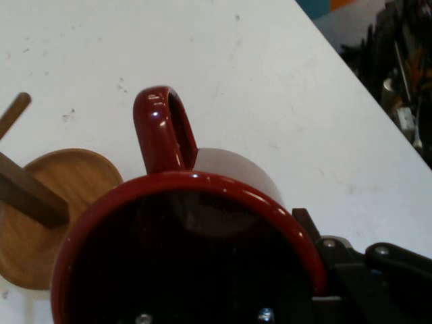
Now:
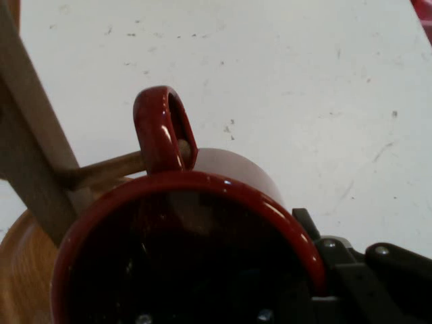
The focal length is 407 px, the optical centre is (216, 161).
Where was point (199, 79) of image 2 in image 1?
[86, 57]
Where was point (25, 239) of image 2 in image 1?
[0, 218]
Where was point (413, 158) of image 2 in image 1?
[256, 43]
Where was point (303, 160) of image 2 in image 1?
[179, 81]
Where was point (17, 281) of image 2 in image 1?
[5, 245]
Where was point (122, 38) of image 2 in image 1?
[18, 53]
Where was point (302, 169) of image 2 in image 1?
[180, 87]
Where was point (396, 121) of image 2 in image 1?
[239, 22]
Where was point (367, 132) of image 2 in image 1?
[220, 40]
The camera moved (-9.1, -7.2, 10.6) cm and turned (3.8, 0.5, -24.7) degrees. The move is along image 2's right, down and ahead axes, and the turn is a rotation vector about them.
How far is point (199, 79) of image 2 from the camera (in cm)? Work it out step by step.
Same point in image 1: (86, 57)
Lens distortion: small
Corrected for the turn = (86, 57) rotated by (-3.8, -0.5, 24.7) degrees = (133, 40)
Shift in x = 133 - 199 = -66 px
Pixels from centre = 133 - 216 = -83 px
Depth = (focal length × move right - pixels from centre × move ahead) / shift = (407 × (-9.1) - (-83) × 10.6) / (-66) = (-3703.7 - (-879.8)) / (-66) = -2823.9 / (-66) = 42.8 cm
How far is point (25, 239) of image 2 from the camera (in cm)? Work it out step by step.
Same point in image 1: (0, 218)
Lens distortion: small
Corrected for the turn = (0, 218) rotated by (-3.8, -0.5, 24.7) degrees = (-15, 148)
Shift in y = 148 - 239 = -91 px
Pixels from centre = 148 - 161 = -13 px
Depth = (focal length × move down - pixels from centre × move ahead) / shift = (407 × (-7.2) - (-13) × 10.6) / (-91) = (-2930.4 - (-137.8)) / (-91) = -2792.6 / (-91) = 30.7 cm
